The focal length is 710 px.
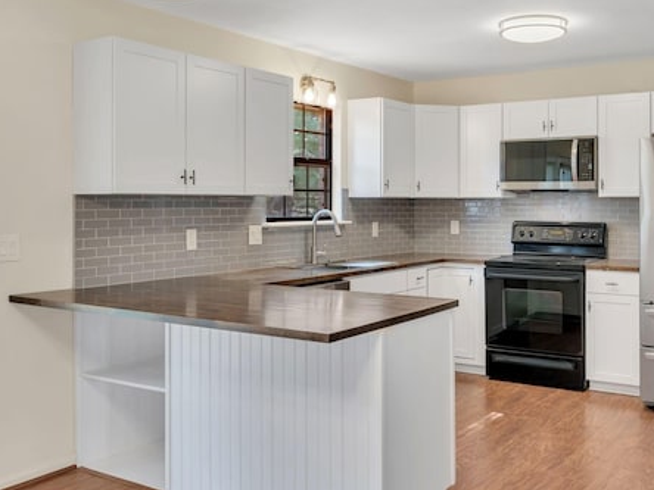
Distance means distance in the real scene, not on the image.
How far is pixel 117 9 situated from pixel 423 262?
2.67 meters

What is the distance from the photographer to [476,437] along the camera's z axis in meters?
3.81

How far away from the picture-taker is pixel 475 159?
544 centimetres

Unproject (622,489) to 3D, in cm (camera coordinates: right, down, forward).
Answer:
(132, 109, 307)

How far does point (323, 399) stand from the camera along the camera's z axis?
2638 millimetres

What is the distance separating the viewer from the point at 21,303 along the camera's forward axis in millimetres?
3246

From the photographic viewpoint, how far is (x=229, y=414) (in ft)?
9.60

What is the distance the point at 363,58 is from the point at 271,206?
1300 mm

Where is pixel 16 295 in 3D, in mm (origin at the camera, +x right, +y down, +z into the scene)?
(-1370, 222, 3250)

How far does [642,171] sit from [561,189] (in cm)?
78

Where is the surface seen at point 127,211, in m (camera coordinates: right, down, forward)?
(-1.02, -0.17, 3.72)

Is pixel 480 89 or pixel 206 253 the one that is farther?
pixel 480 89

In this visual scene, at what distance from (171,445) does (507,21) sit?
2849mm

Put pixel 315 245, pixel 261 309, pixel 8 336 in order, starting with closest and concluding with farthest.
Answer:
pixel 261 309
pixel 8 336
pixel 315 245

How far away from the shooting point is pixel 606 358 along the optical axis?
15.2 feet

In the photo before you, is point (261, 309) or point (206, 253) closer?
point (261, 309)

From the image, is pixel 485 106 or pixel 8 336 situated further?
pixel 485 106

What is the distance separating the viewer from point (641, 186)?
4269mm

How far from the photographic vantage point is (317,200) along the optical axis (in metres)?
5.18

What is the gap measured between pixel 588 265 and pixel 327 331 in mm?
3053

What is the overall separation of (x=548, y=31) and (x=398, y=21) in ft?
2.81

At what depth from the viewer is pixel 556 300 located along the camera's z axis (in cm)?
478

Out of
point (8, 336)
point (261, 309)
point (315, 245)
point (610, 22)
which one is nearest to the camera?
point (261, 309)
